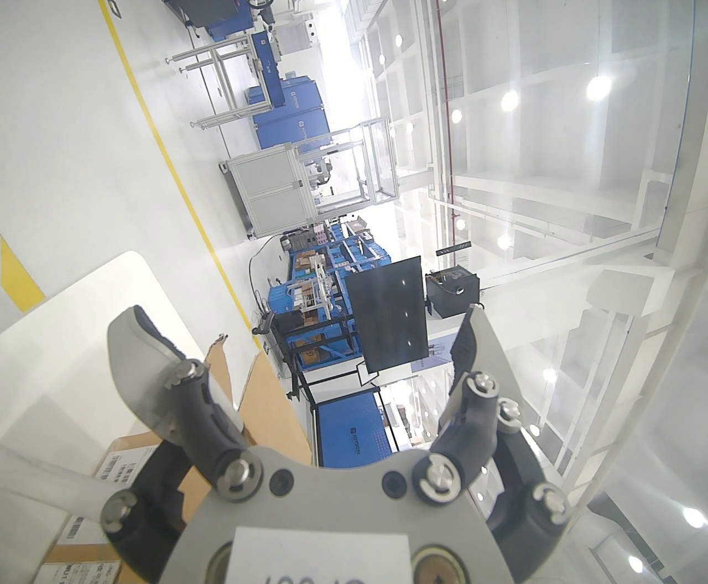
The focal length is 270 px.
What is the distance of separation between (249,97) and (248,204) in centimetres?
422.9

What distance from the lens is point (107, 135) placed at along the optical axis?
1.239m

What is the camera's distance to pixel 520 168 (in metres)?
4.591

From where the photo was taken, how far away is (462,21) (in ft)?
15.609

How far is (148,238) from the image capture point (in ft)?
4.586

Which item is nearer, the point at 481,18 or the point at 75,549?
the point at 75,549

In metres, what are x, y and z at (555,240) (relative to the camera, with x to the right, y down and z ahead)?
(3.639, -0.943, 4.282)

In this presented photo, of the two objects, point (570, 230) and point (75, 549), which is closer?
point (75, 549)

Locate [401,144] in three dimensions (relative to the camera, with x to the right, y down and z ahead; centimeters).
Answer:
(182.4, -435.8, 747.5)

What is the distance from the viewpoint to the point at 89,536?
0.245m

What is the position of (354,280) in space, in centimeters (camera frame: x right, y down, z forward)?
(17.0, -16.3, 274.2)

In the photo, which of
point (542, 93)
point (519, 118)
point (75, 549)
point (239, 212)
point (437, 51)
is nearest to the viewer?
point (75, 549)

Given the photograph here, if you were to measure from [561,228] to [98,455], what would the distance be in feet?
18.613

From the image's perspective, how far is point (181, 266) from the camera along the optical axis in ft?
5.386

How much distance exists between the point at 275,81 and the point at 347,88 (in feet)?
22.003

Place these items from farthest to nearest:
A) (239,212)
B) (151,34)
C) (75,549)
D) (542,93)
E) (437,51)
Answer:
(437,51) > (542,93) > (239,212) > (151,34) > (75,549)

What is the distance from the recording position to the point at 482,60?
183.18 inches

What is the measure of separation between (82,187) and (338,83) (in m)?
8.577

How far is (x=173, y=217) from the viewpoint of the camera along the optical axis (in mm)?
1692

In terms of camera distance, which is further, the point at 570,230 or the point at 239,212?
the point at 570,230

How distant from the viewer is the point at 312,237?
19.545ft

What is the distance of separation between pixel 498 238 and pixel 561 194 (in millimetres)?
1547

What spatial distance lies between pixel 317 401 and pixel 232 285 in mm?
2434
